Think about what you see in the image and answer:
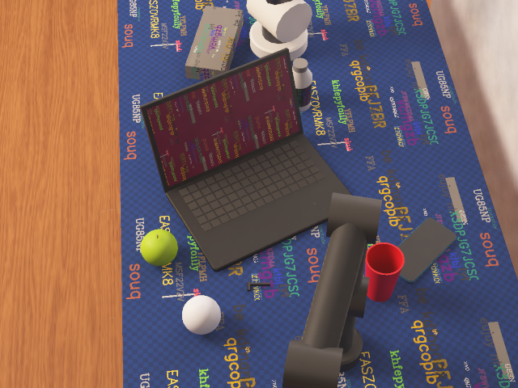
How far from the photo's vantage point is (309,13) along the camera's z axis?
1947 millimetres

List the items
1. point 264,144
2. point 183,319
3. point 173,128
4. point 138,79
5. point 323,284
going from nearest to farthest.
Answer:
point 323,284
point 183,319
point 173,128
point 264,144
point 138,79

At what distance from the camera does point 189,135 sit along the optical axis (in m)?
1.739

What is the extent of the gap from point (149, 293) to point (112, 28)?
5.672 ft

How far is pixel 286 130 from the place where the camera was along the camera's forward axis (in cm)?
183.9

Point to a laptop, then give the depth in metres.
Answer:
[239,161], 1.818 metres

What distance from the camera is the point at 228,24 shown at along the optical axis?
202.4cm

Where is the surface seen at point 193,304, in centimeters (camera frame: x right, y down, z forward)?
(-11.0, 18.7, 155.6)

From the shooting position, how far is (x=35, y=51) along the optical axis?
3.106 m

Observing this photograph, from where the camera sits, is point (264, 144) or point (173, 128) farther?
point (264, 144)

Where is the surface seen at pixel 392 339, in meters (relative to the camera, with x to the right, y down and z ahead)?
(0.231, 0.252, 1.585)

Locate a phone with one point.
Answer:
(424, 248)

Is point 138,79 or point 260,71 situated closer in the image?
point 260,71

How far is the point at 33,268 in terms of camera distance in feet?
8.426

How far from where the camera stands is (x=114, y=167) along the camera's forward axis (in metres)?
2.791

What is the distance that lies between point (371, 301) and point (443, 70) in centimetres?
61.3

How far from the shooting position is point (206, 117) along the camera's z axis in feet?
5.707

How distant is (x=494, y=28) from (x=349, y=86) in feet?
1.069

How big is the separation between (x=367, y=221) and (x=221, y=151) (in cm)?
58.7
